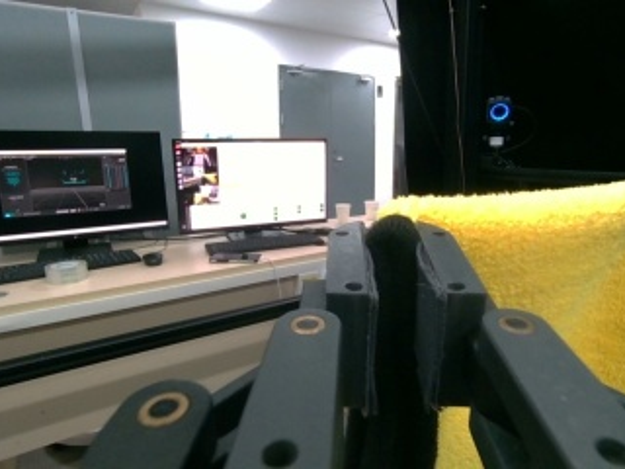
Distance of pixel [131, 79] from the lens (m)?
1.66 m.
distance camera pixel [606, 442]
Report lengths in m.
0.04 m.
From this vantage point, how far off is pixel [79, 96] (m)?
1.60 m.
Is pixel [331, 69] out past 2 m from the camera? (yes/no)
Yes.
